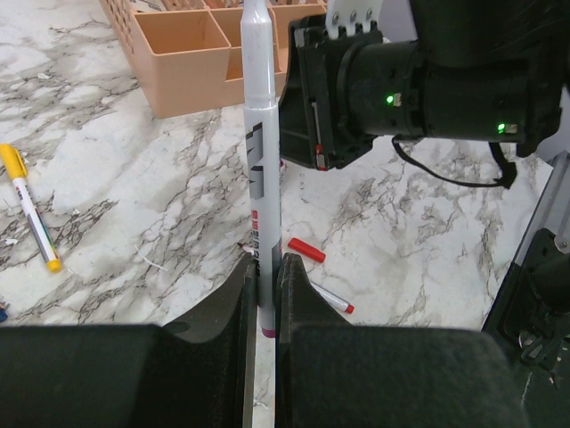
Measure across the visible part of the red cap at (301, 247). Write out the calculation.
Real size ≈ 4.2 cm
Endpoints: (289, 241), (324, 258)
Size in pixels = √((324 − 289)² + (258 − 241)²) = 39 px
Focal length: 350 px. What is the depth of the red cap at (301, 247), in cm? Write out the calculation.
Distance = focal length × real size ÷ size in pixels = 350 × 4.2 ÷ 39 = 37.7 cm
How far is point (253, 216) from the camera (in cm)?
11.5
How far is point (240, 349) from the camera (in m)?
0.073
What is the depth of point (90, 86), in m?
0.403
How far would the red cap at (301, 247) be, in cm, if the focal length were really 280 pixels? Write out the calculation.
Distance = focal length × real size ÷ size in pixels = 280 × 4.2 ÷ 39 = 30.2 cm
